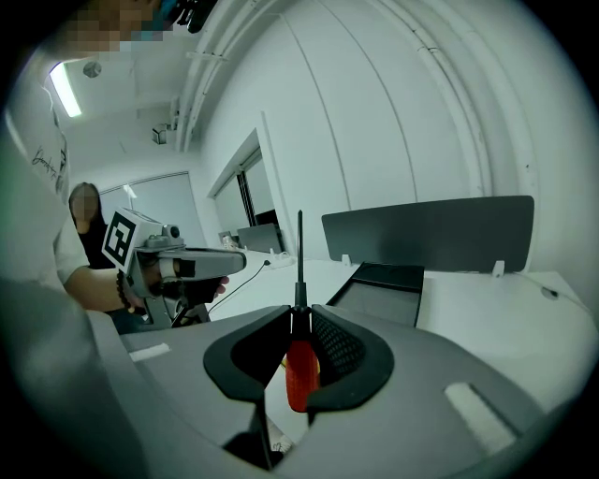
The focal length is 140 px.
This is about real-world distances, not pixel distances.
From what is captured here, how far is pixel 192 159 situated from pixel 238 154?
1978 mm

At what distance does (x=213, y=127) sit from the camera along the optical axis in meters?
1.548

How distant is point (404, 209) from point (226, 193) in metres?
2.363

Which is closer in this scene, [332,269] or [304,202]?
[332,269]

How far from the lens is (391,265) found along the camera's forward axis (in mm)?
398

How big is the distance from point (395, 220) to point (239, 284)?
0.802 metres

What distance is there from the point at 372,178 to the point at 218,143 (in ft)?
6.545

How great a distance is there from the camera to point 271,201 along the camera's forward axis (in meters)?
1.378

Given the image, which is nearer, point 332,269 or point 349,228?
point 349,228

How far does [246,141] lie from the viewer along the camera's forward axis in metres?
1.085

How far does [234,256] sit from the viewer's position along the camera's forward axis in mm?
165

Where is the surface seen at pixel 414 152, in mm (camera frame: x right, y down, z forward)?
(429, -322, 405)

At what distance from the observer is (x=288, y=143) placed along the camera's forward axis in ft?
2.605

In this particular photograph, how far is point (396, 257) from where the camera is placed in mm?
475

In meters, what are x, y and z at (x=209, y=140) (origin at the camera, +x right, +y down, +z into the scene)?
(-1.501, -1.573, 1.789)

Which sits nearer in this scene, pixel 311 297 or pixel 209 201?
pixel 311 297

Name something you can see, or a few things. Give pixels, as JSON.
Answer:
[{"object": "thin black shaft", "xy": [300, 252]}, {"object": "red handle", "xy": [300, 371]}]

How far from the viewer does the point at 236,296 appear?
0.605 metres
